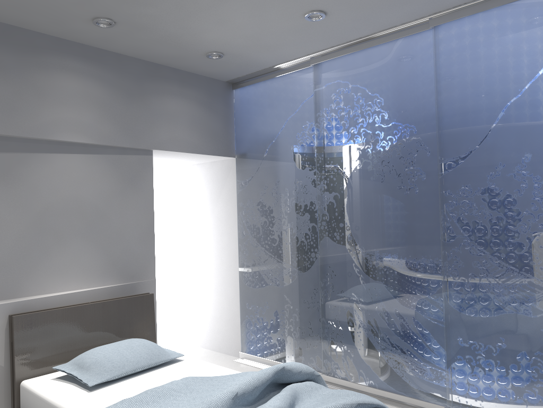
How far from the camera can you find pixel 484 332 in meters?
3.02

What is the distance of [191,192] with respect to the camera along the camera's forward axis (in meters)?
5.22

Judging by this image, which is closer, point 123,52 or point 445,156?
point 445,156

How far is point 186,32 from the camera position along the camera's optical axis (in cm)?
339

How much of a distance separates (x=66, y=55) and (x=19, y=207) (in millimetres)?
1158

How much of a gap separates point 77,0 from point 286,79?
74.8 inches

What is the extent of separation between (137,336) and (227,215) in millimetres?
1619

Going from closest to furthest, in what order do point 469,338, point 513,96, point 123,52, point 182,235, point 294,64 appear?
point 513,96 < point 469,338 < point 123,52 < point 294,64 < point 182,235

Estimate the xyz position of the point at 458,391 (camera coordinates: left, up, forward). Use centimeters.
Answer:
(-124, -124, 313)

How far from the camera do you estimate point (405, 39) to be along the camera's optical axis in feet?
11.2

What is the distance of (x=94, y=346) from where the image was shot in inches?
132

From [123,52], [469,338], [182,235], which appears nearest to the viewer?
[469,338]

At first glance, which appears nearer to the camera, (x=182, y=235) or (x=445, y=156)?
(x=445, y=156)

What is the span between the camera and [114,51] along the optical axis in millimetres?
3736

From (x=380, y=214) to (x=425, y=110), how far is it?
32.3 inches

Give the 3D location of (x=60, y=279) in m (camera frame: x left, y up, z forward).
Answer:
(1.53, -0.55, 3.42)

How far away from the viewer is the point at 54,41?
340 centimetres

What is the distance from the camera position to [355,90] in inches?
146

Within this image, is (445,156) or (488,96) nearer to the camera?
(488,96)

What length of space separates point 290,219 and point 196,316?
1.77 m

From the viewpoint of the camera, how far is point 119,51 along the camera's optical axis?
375 cm

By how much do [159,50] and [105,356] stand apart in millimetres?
2326

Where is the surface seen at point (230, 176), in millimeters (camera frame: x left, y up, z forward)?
(412, 278, 4779)
